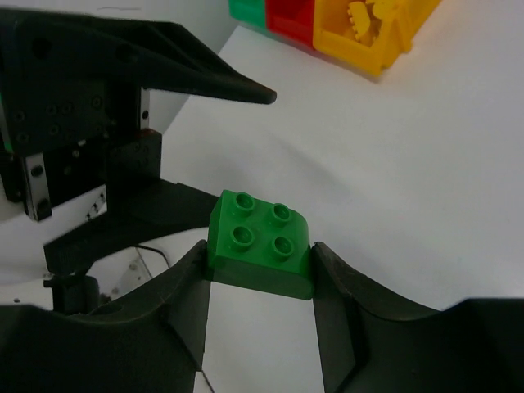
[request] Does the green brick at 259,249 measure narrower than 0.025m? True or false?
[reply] False.
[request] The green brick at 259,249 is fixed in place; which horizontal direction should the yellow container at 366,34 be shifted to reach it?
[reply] Left.
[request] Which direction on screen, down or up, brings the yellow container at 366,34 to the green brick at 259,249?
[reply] Down.
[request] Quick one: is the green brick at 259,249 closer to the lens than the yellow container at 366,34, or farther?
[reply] Closer.
